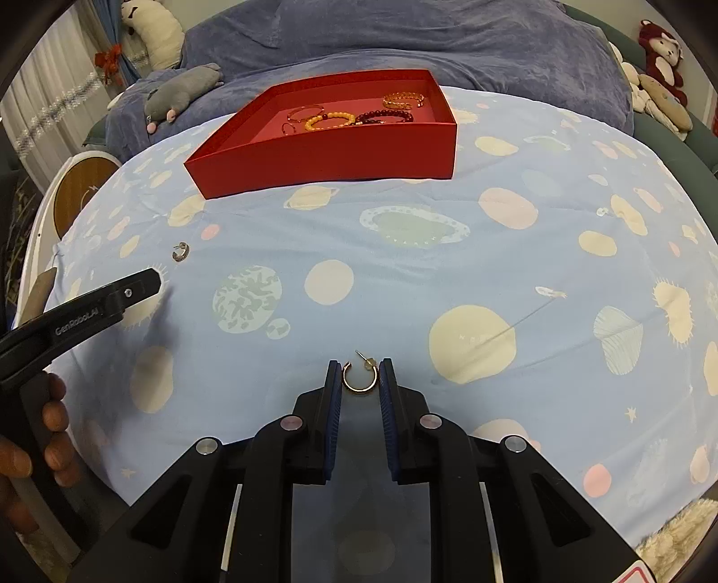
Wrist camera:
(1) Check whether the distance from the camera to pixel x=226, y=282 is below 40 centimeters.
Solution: Yep
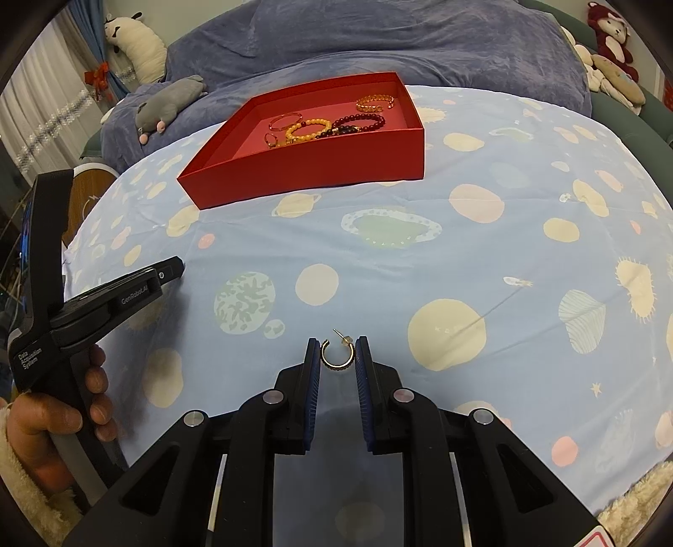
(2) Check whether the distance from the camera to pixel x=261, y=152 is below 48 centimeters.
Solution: Yep
